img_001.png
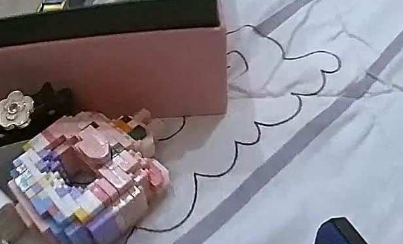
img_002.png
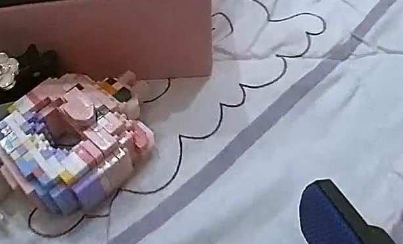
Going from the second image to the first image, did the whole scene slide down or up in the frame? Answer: down
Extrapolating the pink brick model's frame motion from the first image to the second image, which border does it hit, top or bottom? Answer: top
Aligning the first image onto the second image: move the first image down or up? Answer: up
